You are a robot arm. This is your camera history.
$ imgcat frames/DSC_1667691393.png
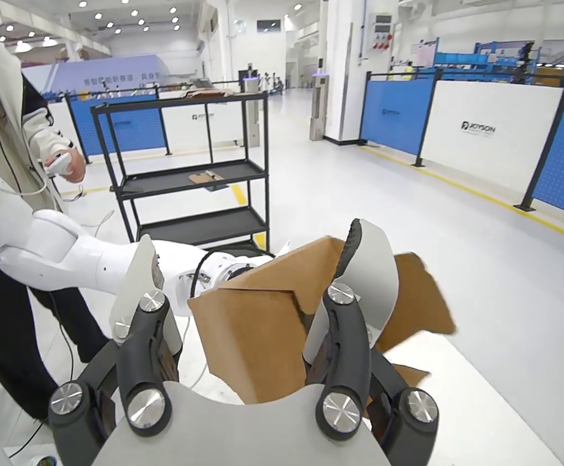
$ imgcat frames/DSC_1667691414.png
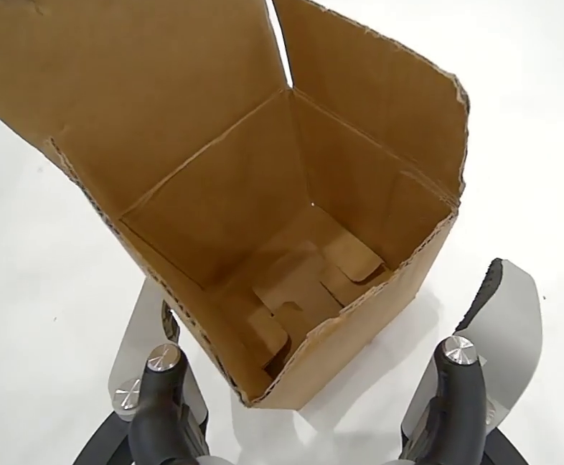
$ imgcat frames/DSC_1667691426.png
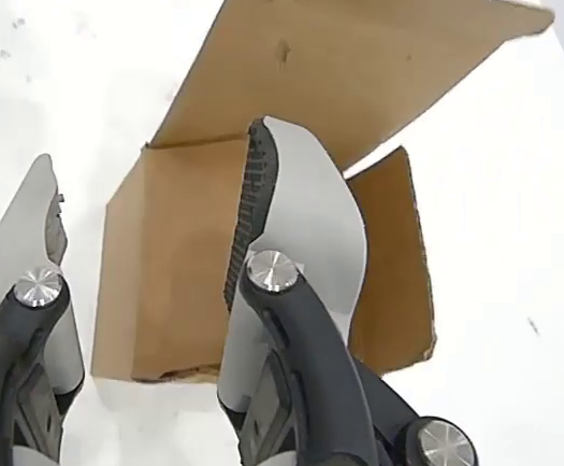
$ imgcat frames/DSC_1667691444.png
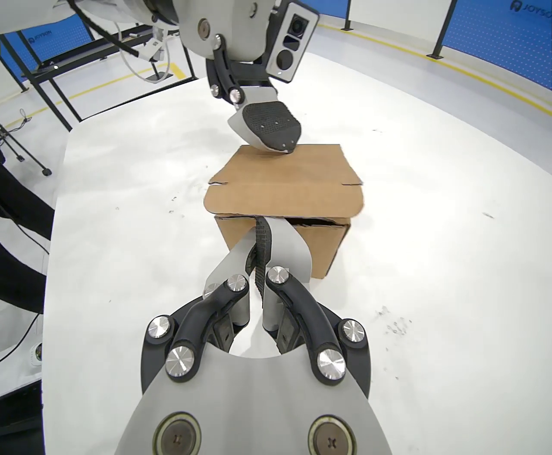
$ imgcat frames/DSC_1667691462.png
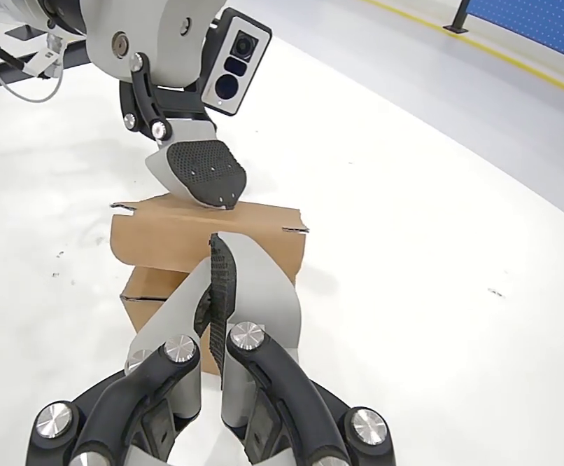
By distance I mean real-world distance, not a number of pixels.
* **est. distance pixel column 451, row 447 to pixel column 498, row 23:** 298 centimeters
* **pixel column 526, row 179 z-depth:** 153 centimeters
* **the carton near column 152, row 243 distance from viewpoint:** 14 centimeters
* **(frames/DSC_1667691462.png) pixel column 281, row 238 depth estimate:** 15 centimeters
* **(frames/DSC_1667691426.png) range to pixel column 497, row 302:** 35 centimeters
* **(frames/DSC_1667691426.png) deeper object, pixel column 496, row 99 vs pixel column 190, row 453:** pixel column 496, row 99
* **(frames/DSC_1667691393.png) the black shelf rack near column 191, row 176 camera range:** 140 centimeters
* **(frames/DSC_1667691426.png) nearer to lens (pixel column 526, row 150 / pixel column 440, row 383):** pixel column 440, row 383
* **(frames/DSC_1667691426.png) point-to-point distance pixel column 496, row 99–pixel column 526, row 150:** 4 centimeters
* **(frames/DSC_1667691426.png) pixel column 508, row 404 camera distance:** 34 centimeters
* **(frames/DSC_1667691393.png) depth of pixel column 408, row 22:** 517 centimeters
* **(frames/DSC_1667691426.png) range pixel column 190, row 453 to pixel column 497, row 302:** 21 centimeters
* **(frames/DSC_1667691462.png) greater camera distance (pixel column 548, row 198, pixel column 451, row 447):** pixel column 548, row 198
